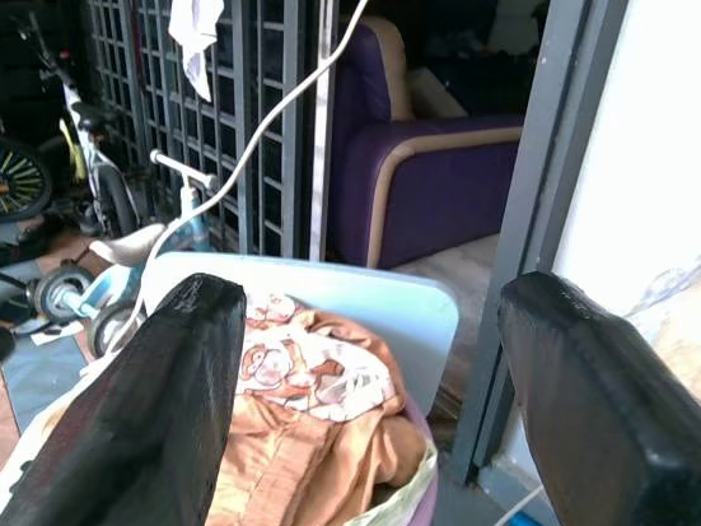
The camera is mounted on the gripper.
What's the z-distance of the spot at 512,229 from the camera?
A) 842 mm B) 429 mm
A)
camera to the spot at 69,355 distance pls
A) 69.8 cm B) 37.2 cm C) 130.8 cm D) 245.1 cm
C)
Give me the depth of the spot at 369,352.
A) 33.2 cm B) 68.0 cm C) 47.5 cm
C)
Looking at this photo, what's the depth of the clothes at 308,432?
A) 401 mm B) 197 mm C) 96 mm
A)
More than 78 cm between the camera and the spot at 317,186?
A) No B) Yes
B)
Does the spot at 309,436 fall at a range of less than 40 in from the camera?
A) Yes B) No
A)
